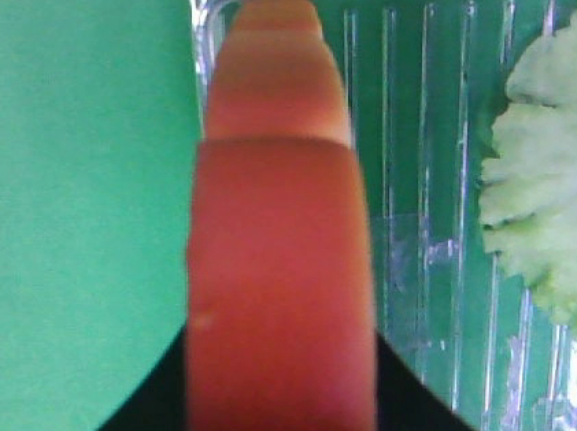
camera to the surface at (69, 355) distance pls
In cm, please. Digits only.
22.4
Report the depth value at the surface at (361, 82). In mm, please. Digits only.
195
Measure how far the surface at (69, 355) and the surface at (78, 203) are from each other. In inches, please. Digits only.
2.1
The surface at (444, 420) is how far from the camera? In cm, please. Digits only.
8.3
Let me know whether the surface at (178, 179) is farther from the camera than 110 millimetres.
yes
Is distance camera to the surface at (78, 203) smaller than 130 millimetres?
no
